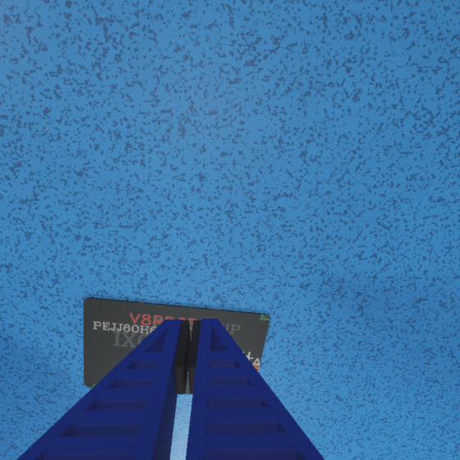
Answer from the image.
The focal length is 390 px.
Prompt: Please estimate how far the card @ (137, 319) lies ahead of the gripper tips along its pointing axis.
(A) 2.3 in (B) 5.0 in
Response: (A) 2.3 in

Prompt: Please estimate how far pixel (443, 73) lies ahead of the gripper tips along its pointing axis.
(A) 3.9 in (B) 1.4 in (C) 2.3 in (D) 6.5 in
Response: (C) 2.3 in

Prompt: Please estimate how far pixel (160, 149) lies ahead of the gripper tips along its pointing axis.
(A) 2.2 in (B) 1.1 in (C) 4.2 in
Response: (A) 2.2 in

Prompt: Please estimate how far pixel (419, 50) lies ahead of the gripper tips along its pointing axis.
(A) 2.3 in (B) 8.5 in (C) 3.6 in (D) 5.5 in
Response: (A) 2.3 in

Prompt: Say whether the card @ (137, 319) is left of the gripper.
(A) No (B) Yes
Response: (B) Yes

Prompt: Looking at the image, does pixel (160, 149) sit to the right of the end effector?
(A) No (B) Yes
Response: (A) No

